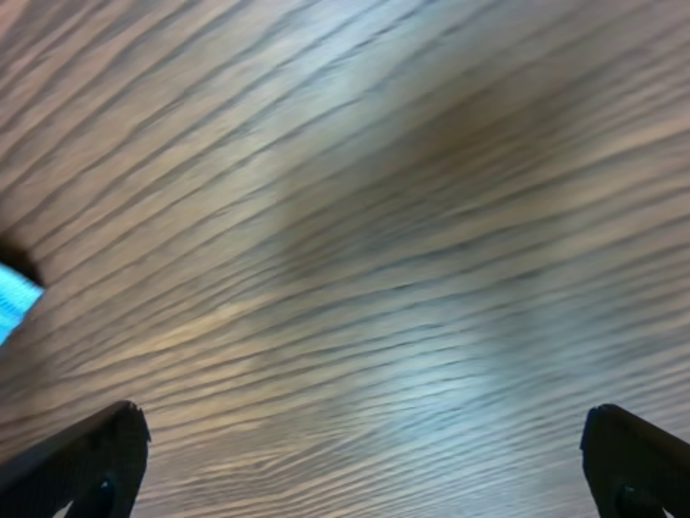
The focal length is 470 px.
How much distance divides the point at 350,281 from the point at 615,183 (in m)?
0.09

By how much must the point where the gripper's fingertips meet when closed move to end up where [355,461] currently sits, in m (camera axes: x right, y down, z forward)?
(0.001, 0.053, 0.106)

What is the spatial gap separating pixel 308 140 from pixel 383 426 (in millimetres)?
118

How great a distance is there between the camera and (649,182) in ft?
0.46

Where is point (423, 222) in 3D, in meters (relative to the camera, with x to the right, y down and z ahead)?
(0.027, -0.012, 0.157)

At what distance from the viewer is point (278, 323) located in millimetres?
181

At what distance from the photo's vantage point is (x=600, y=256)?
0.498 feet

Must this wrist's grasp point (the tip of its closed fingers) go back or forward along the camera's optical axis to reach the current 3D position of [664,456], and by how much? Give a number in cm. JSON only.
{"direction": "back", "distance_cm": 2.6}

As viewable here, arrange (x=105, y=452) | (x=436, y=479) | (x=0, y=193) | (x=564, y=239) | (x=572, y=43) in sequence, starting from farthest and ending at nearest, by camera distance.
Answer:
(x=436, y=479), (x=0, y=193), (x=564, y=239), (x=572, y=43), (x=105, y=452)

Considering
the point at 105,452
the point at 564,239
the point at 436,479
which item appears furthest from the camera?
the point at 436,479

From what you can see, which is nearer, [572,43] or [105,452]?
[105,452]

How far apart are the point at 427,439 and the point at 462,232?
3.56 inches

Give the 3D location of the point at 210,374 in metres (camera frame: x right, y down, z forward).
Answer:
(-0.055, 0.048, 0.195)

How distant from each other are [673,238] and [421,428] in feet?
0.38

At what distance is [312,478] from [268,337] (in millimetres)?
73

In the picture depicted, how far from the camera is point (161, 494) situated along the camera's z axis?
0.747 feet

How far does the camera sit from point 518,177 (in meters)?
0.15

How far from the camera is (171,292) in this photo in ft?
0.60

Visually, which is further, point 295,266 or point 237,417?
point 237,417

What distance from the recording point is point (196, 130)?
0.16 meters

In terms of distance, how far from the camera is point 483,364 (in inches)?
6.85

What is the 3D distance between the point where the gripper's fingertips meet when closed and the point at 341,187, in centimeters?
8.5

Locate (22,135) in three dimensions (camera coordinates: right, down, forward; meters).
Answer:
(-0.114, -0.044, 0.168)

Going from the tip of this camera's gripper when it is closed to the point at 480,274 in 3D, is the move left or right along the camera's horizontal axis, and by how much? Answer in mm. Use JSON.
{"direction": "right", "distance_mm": 44}

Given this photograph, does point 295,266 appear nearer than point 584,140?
No

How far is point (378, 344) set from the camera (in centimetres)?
17.8

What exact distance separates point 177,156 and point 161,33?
38mm
